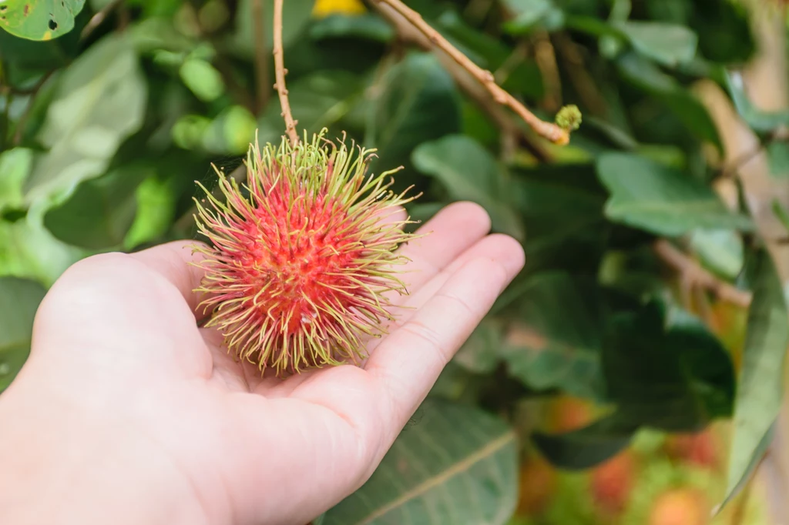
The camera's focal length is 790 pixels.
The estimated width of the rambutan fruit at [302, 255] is fifty-four millimetres.
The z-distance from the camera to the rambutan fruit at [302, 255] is two hundred three millimetres.
